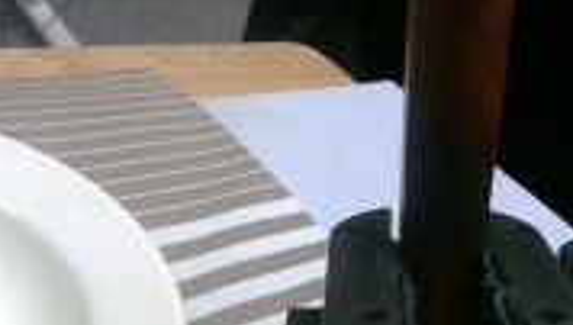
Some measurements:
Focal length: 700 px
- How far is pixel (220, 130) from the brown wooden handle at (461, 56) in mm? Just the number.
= 357
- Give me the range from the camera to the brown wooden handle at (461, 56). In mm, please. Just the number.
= 77
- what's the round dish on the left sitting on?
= It's sitting on a striped placemat.
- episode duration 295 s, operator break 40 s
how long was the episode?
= The episode lasted 295 s.
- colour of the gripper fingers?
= Black
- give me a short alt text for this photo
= A gripper holds a dark brown rod over a table set with a plate and a striped mat.
